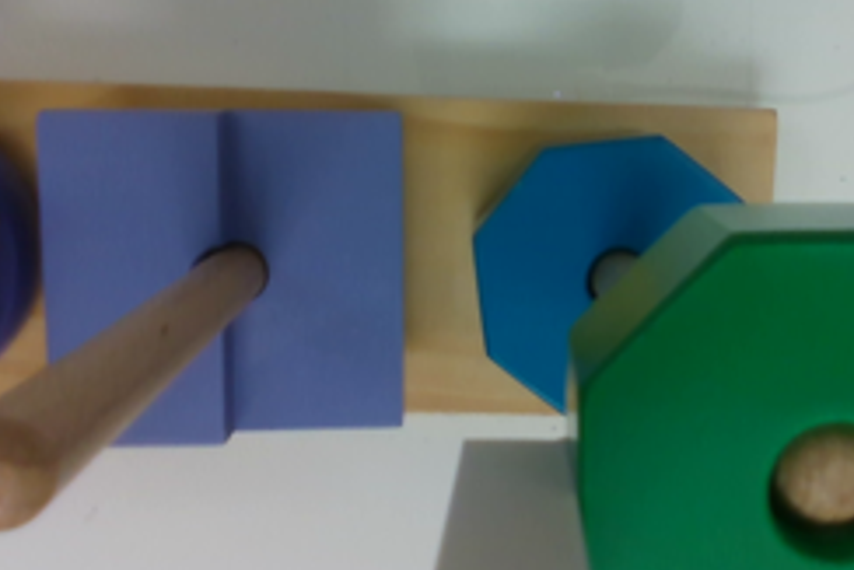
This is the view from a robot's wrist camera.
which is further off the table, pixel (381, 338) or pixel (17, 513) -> Pixel (17, 513)
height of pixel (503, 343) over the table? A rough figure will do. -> Roughly 5 centimeters
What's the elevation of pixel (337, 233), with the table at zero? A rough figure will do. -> Roughly 5 centimeters
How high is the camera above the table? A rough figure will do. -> Roughly 31 centimeters
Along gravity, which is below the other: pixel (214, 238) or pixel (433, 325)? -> Pixel (433, 325)
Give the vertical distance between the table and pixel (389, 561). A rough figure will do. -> Roughly 0 centimeters
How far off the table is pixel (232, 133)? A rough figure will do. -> Roughly 5 centimeters
